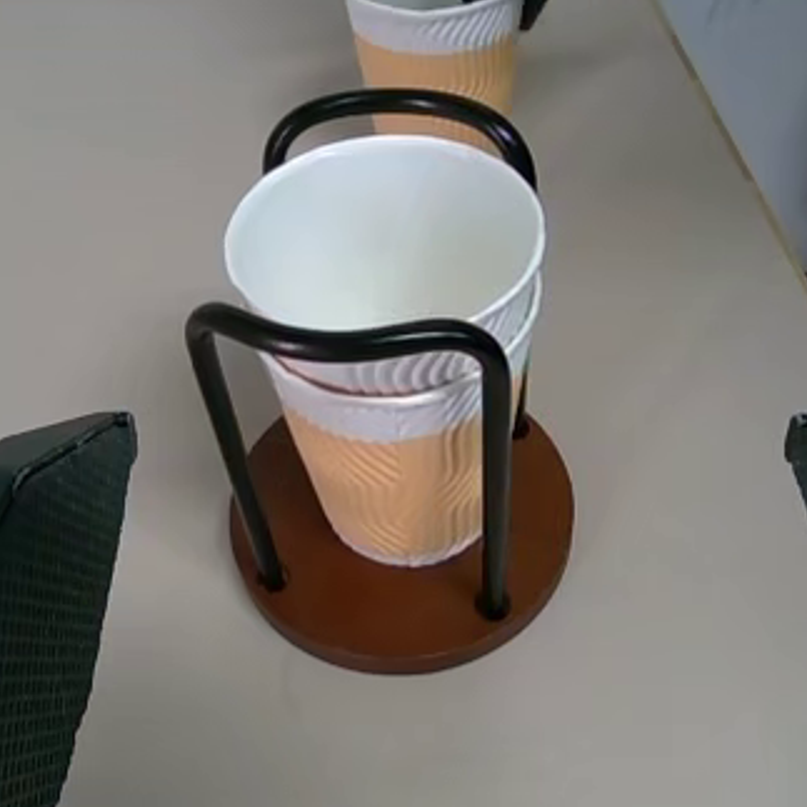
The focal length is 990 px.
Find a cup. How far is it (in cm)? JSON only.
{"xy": [420, 38], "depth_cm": 36.9}
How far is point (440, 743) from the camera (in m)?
0.256
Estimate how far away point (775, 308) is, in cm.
33.9
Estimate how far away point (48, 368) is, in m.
0.352
